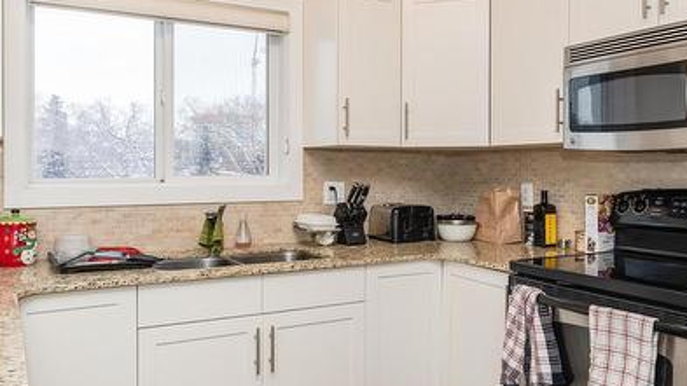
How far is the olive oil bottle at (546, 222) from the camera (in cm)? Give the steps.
Edges: (544, 190), (546, 247)
Real size ≈ 26.9 cm
Size in pixels = √((546 − 544)² + (247 − 190)²) = 57 px
Focal length ≈ 610 px
Distance = focal length × real size ÷ size in pixels = 610 × 26.9 ÷ 57 = 287.9 cm
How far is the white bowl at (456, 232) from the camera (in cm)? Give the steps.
Edges: (437, 231), (476, 231)
Real size ≈ 20.0 cm
Size in pixels = 476 − 437 = 39 px
Distance = focal length × real size ÷ size in pixels = 610 × 20.0 ÷ 39 = 312.8 cm
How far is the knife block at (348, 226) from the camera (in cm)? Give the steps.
Edges: (347, 202), (347, 245)
Real size ≈ 20.9 cm
Size in pixels = 245 − 202 = 43 px
Distance = focal length × real size ÷ size in pixels = 610 × 20.9 ÷ 43 = 296.5 cm
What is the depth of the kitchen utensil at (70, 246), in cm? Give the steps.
Edges: (52, 253), (89, 237)
Real size ≈ 16.3 cm
Size in pixels = √((89 − 52)² + (253 − 237)²) = 40 px
Distance = focal length × real size ÷ size in pixels = 610 × 16.3 ÷ 40 = 248.6 cm
